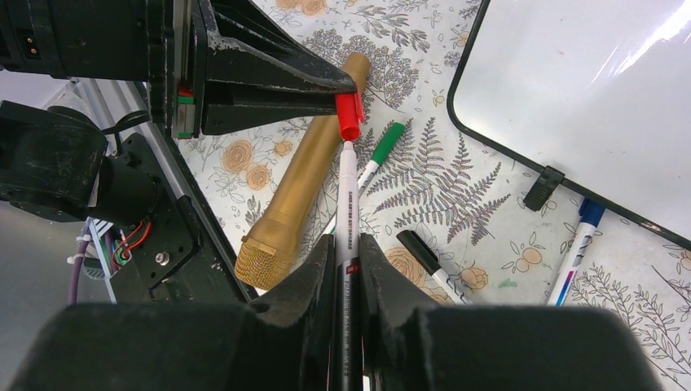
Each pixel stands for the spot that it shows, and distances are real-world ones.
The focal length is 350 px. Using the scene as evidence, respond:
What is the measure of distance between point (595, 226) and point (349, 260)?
20.5 cm

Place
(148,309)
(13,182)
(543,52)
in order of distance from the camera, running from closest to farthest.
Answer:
(148,309), (543,52), (13,182)

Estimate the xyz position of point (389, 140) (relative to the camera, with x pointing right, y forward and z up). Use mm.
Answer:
(37, 314, 52)

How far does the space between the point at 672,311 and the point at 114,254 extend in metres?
0.498

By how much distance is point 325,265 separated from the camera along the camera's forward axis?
10.6 cm

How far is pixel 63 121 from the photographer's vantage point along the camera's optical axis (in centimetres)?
28.7

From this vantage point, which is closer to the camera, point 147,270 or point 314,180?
point 314,180

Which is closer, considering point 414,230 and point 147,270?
point 414,230

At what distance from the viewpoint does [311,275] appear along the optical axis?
0.097 m

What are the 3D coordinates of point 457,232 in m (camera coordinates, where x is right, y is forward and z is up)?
(0.086, 0.279, -0.026)

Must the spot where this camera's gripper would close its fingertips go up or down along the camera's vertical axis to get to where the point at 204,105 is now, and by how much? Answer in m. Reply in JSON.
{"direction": "up", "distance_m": 0.064}

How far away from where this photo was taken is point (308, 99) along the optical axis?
0.638ft

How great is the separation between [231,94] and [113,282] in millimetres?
317

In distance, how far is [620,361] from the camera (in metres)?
0.030

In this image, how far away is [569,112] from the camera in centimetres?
22.5

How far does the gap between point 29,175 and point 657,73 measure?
42.3 cm

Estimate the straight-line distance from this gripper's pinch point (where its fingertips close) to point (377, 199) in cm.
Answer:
16.4

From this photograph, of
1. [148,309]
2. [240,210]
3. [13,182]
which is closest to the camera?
[148,309]

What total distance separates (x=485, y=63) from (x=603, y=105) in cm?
8.0

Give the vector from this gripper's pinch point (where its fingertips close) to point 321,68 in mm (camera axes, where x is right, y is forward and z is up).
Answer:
(-14, 44, 90)

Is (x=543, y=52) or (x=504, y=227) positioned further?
(x=504, y=227)

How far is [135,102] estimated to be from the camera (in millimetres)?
470

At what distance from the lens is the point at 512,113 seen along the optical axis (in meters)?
0.250

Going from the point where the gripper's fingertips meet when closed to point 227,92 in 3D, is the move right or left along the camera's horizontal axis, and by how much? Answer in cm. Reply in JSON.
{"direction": "left", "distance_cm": 6.0}

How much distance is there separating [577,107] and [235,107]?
0.207 meters

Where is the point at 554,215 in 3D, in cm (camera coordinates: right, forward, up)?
(15.2, 25.9, -1.2)

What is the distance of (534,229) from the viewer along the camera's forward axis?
0.261 metres
